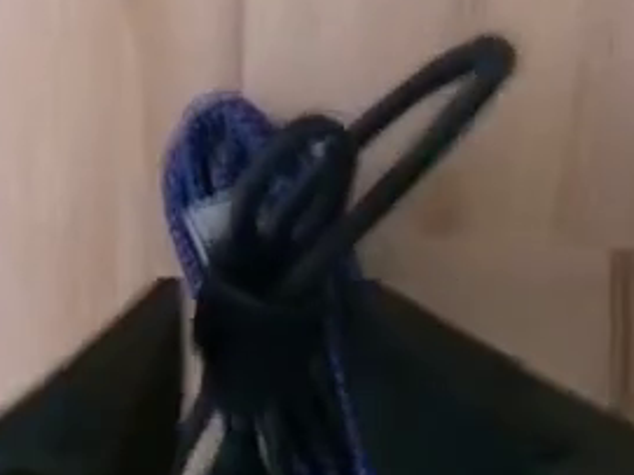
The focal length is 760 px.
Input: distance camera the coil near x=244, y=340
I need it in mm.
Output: 107 millimetres.
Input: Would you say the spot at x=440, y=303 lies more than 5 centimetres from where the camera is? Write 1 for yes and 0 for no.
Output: 1
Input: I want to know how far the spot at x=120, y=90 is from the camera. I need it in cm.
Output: 13.7 centimetres.
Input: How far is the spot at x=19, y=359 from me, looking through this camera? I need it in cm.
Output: 15.1 centimetres.
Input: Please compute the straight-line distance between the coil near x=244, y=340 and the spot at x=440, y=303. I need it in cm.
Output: 3.4 centimetres.
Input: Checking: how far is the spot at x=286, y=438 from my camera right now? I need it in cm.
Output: 11.4 centimetres.
